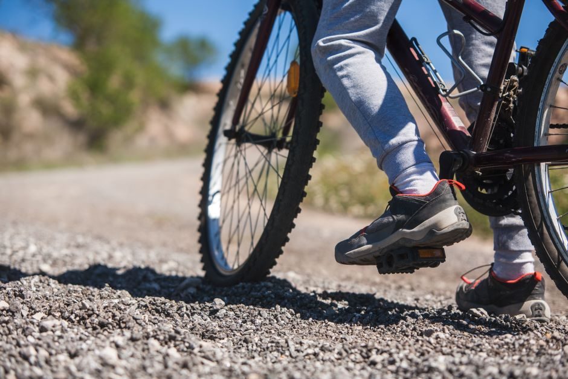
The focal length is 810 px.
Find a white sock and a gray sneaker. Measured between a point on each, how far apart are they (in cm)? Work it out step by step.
White sock: pixel (417, 179), depth ≈ 160.2 cm
Gray sneaker: pixel (409, 225), depth ≈ 157.4 cm
Gap across the image ≈ 9.2 cm
Depth gap = 160.2 - 157.4 = 2.8 cm
Total distance = sqrt(gap across the image^2 + depth gap^2) = sqrt(9.2^2 + 2.8^2) = 9.6 cm
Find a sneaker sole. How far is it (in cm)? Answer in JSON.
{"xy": [415, 237], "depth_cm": 156.5}
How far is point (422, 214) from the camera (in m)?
1.562
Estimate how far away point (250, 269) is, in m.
1.944
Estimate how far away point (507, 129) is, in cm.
168.9
